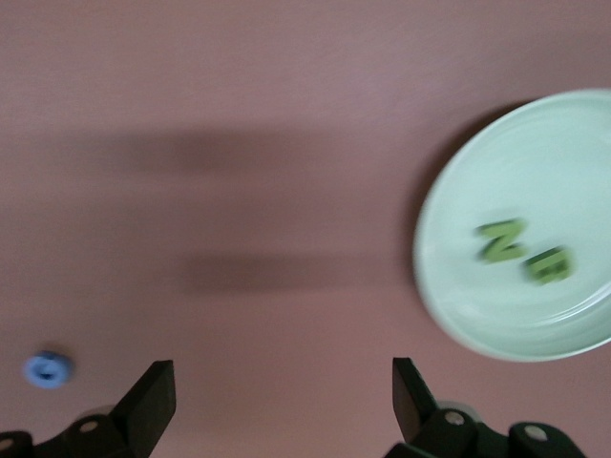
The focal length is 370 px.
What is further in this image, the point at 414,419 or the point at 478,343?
the point at 478,343

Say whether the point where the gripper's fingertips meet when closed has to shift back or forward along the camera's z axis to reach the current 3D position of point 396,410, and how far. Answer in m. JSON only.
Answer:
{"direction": "back", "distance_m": 0.024}

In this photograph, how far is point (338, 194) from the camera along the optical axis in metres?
0.271

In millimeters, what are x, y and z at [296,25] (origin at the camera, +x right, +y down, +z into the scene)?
(-7, -132, 236)

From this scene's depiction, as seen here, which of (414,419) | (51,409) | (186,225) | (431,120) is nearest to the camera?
(414,419)

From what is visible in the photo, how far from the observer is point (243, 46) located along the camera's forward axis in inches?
9.44

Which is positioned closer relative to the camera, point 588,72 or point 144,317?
point 588,72

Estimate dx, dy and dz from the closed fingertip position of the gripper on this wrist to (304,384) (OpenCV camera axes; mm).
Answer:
(8, 73, 155)

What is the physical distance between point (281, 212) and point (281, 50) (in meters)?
0.110

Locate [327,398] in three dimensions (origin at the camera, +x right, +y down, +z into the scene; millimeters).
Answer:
(18, 148, 324)

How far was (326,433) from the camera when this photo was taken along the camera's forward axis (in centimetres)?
33.5

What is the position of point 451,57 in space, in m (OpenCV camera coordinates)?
(0.095, -0.115, 0.243)

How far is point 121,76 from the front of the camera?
245 millimetres

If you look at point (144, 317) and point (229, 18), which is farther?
point (144, 317)

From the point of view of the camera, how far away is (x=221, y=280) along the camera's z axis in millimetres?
289

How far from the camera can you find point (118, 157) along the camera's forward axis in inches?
10.26

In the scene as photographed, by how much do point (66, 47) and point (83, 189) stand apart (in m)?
0.094

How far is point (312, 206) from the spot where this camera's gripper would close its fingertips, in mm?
134

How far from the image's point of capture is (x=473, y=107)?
0.830ft

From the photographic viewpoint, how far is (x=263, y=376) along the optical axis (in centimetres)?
31.7

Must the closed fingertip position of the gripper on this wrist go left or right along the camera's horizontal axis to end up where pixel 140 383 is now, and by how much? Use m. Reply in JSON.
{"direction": "left", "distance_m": 0.047}

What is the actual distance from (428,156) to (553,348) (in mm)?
182

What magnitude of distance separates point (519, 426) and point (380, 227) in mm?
188

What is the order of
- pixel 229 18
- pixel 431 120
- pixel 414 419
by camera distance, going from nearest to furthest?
1. pixel 414 419
2. pixel 229 18
3. pixel 431 120

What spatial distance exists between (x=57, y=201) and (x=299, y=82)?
0.196m

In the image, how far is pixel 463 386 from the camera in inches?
12.63

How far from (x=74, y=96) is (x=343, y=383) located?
0.986 feet
